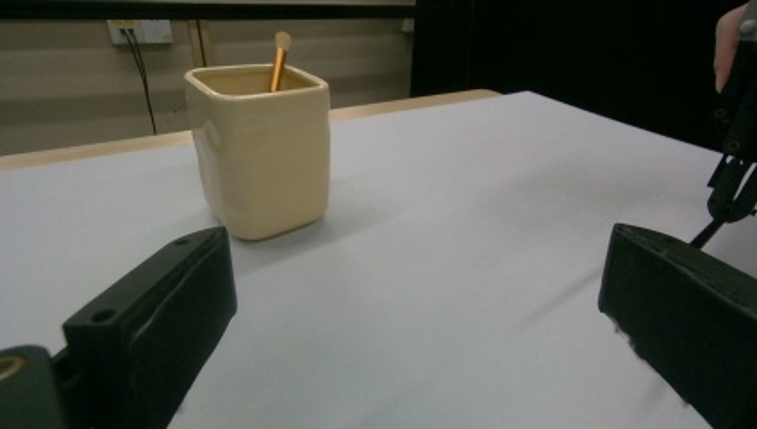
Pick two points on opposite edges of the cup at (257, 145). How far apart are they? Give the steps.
Physical size: about 13.6 cm
Opposite edges: (257, 65), (257, 238)
Apparent size = 238 - 65 = 173 px
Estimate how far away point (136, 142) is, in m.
0.47
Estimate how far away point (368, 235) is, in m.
0.31
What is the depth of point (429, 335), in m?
0.23
